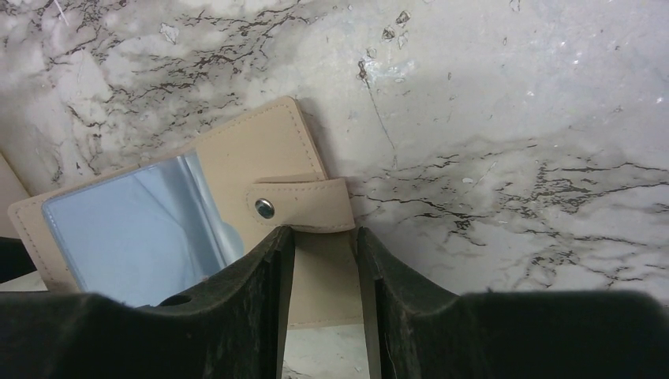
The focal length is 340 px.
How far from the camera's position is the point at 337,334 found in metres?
0.17

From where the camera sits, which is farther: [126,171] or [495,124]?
[126,171]

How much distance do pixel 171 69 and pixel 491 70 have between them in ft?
0.48

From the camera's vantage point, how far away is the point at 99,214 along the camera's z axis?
161 millimetres

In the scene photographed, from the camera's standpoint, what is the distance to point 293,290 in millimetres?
162

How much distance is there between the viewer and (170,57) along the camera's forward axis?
6.55 inches

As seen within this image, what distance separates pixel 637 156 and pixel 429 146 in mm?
66

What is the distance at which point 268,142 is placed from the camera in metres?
0.15

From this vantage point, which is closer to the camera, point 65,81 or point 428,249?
point 428,249

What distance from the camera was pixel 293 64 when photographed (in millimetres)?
144

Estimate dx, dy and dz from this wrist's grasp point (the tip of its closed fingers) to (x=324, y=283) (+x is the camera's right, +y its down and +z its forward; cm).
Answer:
(0.0, 2.3, 0.7)

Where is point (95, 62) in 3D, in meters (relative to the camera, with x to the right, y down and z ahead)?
(-0.132, -0.070, 0.185)

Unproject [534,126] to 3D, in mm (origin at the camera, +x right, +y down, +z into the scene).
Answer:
(69, -22, 118)

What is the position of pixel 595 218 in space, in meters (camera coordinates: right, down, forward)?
(0.091, 0.009, 0.118)

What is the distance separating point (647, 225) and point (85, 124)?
27.3 centimetres

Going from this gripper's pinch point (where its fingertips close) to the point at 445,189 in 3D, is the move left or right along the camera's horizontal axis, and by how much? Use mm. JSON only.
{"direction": "right", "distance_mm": 48}

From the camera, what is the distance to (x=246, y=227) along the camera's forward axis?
16.3 centimetres

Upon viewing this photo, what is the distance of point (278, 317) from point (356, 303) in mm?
56

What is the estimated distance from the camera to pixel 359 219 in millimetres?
152

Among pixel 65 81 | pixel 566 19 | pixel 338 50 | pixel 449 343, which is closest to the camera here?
pixel 449 343

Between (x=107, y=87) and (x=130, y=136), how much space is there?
29mm

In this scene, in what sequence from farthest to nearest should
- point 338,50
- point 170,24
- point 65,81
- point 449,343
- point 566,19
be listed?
point 65,81
point 170,24
point 338,50
point 566,19
point 449,343

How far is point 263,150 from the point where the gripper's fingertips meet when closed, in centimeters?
4.6

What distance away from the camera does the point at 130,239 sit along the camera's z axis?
6.49 inches

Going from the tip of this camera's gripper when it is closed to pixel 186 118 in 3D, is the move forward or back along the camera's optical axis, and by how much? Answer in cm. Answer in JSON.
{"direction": "forward", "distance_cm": 2.3}

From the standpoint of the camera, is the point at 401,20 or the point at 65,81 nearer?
the point at 401,20

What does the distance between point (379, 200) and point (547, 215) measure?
0.206 feet
